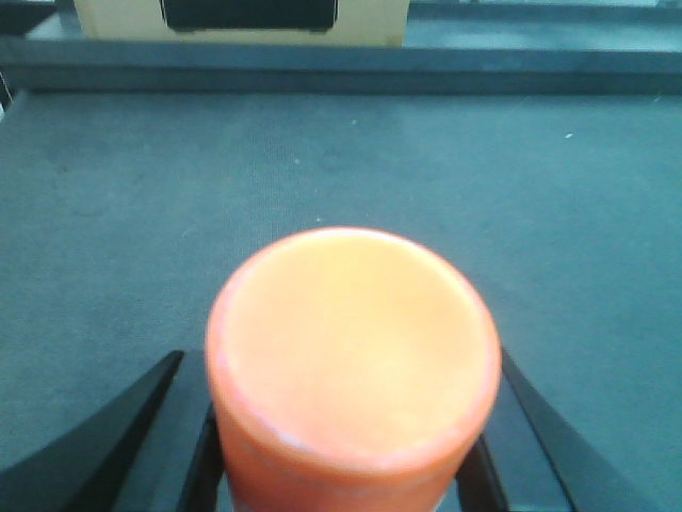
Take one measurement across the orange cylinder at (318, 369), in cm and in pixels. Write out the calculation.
True size ≈ 4.5 cm
Endpoints: (207, 369), (500, 369)
Size in pixels = 500 - 207 = 293 px
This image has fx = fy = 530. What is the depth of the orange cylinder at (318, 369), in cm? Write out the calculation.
Distance = focal length × true size / size in pixels = 530 × 4.5 / 293 = 8.1 cm
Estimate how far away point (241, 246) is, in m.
0.574
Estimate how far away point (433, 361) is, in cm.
8.2
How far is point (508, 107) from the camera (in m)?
0.826
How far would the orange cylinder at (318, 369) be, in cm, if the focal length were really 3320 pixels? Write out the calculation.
Distance = focal length × true size / size in pixels = 3320 × 4.5 / 293 = 51.0 cm
